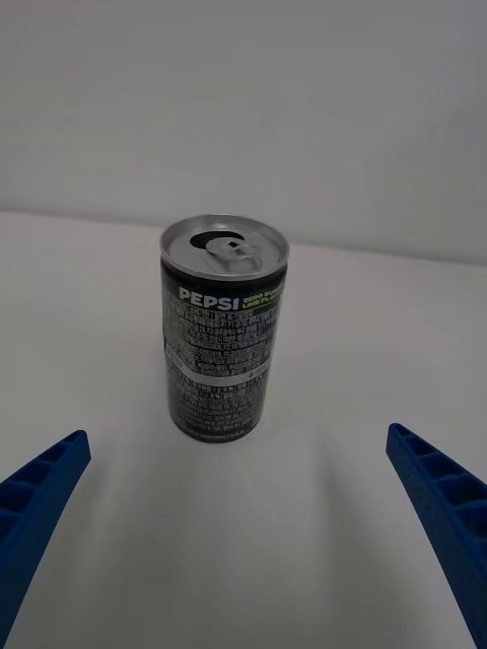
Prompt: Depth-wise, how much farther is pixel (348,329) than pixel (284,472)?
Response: Around 0.101 m, I think.

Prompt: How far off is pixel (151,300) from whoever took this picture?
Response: 0.305 m.

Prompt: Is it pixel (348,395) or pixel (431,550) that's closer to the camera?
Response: The nearer one is pixel (431,550).

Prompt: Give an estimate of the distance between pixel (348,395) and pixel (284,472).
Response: The distance is about 0.070 m.

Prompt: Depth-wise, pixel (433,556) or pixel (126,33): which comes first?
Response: Pixel (433,556), by the look of it.

